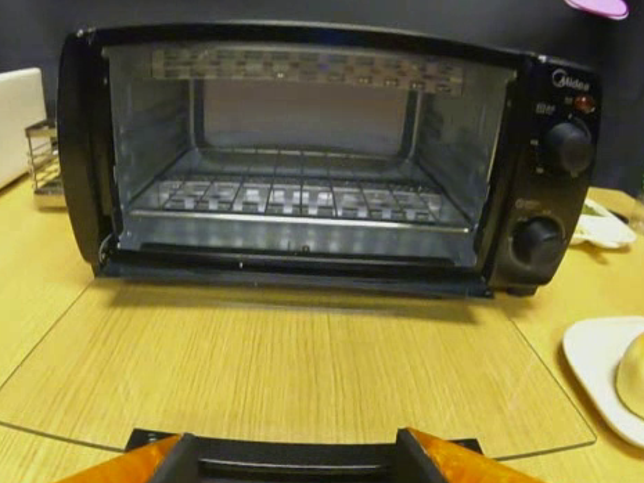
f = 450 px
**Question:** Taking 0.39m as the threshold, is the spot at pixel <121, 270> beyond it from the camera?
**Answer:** no

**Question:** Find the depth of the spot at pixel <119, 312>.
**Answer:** It's roughly 0.251m from the lens.

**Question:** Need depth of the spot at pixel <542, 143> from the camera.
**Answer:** That's 0.227m.

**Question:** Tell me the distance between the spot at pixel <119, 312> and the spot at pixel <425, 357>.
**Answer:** My estimate is 0.186m.

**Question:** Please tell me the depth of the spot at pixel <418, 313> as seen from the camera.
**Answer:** Approximately 0.274m.

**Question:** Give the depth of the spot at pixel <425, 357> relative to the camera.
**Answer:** About 0.234m.

